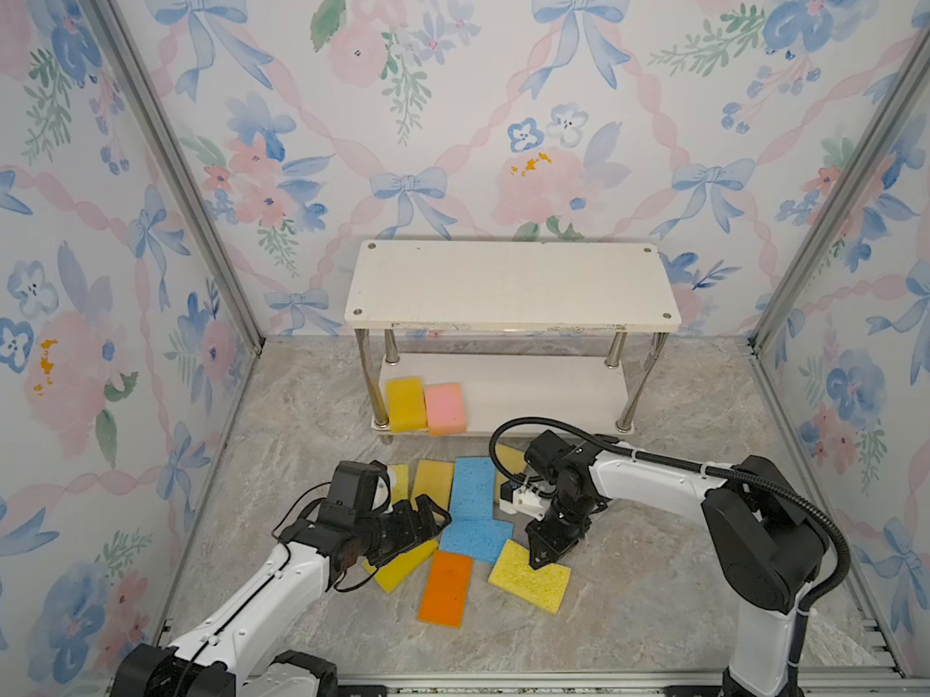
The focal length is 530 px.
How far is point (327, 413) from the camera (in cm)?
110.3
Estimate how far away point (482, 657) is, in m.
0.809
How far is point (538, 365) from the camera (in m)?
1.099
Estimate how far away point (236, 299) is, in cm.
114.0
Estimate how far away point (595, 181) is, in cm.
97.8
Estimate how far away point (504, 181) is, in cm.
97.5
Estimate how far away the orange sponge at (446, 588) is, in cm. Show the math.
True span ≈ 11.4 cm
Edge pixels: (439, 623), (454, 552)
Span in the image = √((454 − 439)² + (623 − 552)²) = 73 px
Distance from the camera = focal length × true span ÷ span in the image = 530 × 11.4 ÷ 73 = 82.8 cm
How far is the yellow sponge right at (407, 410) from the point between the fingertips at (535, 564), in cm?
35.7
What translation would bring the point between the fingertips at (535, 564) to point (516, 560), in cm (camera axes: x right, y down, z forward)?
-3.2, -0.9, -0.6
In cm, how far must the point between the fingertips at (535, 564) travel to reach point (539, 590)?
4.4
